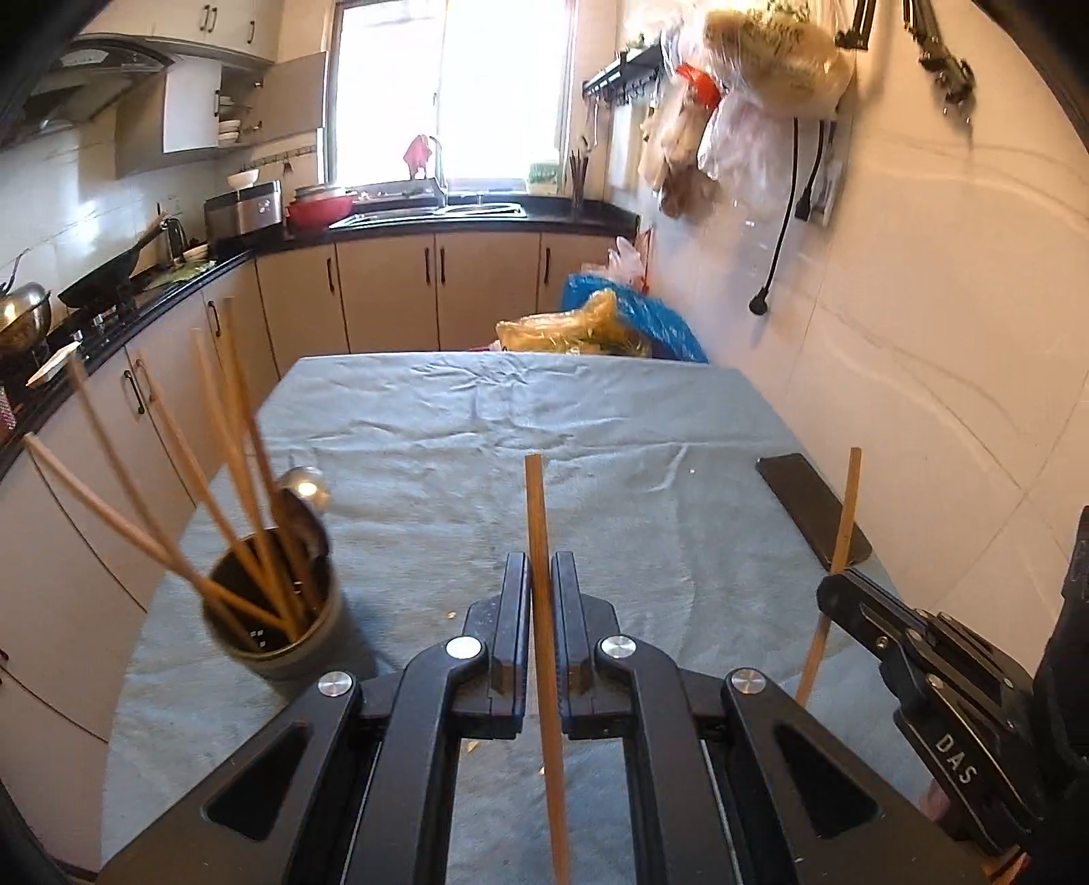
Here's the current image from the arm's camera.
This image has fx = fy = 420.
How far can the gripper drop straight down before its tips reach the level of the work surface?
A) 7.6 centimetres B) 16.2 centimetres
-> B
